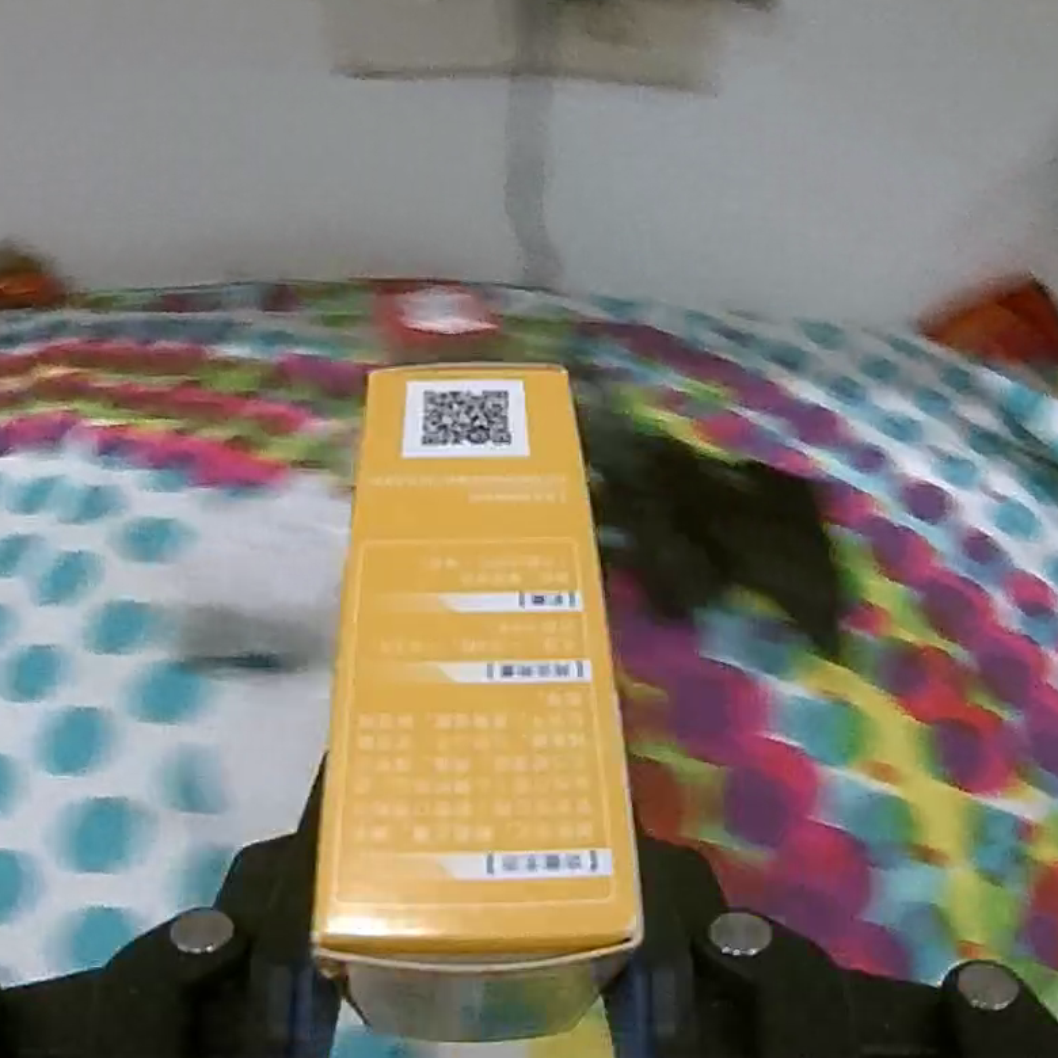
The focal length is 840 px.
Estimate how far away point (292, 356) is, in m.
0.376
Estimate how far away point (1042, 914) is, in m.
0.168
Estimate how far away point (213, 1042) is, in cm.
6.6
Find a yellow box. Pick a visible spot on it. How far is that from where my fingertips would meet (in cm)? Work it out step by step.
Where the fingertips would meet: at (473, 780), depth ≈ 12.9 cm
Yellow box: at (478, 871), depth ≈ 7.6 cm
Forward = object depth - fingertip depth = 7.6 - 12.9 = -5.3 cm
Right of the fingertips ≈ 0.0 cm
Down from the fingertips ≈ -0.6 cm
Total distance = √(forward² + right² + down²) = √((-5.3)² + 0.0² + (-0.6)²) = 5.3 cm
